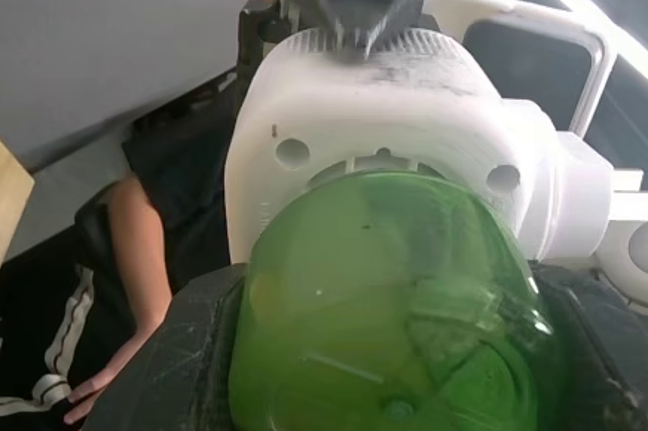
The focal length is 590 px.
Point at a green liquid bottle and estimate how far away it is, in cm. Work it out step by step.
Position in the image: (396, 378)
Edges: (237, 338), (555, 338)
Apparent span = 555 - 237 = 318 px
Real span ≈ 3.9 cm
Distance = focal length · real span / apparent span = 590 · 3.9 / 318 = 7.2 cm
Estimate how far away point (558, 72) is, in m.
0.169
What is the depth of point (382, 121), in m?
0.098
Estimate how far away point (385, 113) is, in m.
0.099
